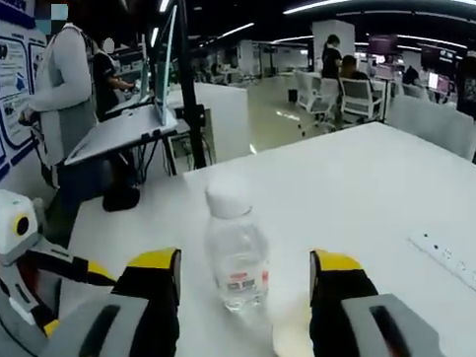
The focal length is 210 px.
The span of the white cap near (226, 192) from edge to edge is 2.7 cm.
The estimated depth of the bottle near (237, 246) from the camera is 14.6 cm.
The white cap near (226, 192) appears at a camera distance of 13.6 cm.
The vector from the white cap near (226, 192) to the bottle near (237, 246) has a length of 4.4 cm.
